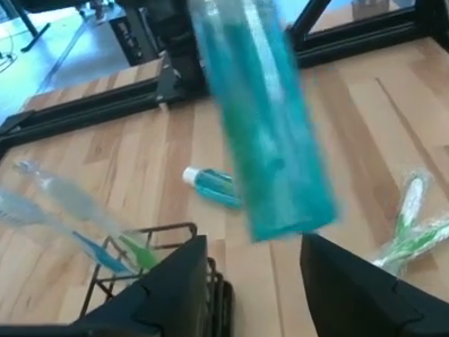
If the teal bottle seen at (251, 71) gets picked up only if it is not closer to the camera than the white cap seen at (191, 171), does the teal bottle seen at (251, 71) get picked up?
No.
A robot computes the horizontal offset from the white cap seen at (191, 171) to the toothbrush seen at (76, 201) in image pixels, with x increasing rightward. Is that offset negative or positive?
Negative.
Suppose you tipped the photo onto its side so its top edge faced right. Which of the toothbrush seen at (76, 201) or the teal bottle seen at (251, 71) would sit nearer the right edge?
The teal bottle.
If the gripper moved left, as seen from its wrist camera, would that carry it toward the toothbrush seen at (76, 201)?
Yes.
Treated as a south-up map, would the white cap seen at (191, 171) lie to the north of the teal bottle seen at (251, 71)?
Yes.
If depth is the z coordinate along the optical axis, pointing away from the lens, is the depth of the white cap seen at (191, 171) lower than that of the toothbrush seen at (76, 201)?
No.
